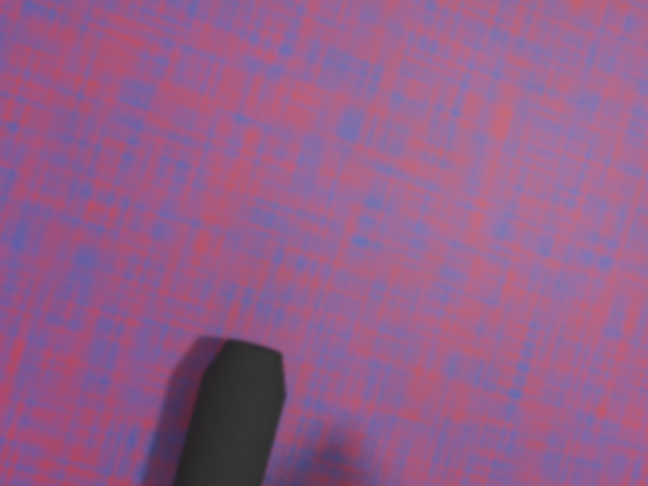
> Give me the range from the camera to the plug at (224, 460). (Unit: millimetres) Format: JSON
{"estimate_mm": 178}
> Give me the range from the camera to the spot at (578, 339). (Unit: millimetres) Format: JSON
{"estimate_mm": 210}
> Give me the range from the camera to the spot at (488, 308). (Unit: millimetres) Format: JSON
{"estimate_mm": 205}
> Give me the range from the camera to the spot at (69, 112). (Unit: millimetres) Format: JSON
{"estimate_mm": 183}
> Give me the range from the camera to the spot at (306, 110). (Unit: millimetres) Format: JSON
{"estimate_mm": 194}
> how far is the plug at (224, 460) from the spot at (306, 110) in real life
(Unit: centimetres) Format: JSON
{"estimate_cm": 6.5}
